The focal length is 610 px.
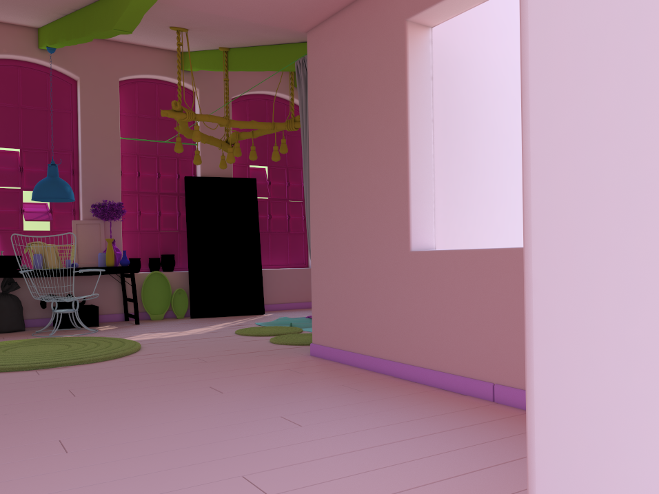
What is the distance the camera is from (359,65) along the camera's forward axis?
192 inches

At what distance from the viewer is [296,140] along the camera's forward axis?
1090 centimetres

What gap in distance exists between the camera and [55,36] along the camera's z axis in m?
7.17

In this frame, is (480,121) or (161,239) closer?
(480,121)

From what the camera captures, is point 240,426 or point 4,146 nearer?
point 240,426

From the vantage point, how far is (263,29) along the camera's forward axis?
18.9ft

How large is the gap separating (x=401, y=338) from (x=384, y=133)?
5.03 ft

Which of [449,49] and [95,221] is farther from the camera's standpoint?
[95,221]

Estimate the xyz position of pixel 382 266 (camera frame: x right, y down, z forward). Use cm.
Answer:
(40, 15, 462)

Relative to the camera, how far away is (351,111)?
4976mm

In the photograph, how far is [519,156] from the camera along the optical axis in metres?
5.08

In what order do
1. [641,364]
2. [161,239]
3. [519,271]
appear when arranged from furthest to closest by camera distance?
[161,239], [519,271], [641,364]

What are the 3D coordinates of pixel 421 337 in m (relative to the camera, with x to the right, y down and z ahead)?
(0.64, 0.63, 4.25)

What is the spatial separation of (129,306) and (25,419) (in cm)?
578

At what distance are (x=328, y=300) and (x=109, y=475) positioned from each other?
295 cm

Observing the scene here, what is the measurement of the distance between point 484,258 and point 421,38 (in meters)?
1.75

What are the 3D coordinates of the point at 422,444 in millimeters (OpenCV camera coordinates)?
(440, 933, 2863)

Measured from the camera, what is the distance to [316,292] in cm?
547

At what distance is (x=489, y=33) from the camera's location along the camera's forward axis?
16.2ft

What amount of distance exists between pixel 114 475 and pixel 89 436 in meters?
0.66

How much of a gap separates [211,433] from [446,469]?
125 centimetres

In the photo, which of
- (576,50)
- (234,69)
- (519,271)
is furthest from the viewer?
(234,69)

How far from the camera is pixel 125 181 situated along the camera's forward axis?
9.31 metres
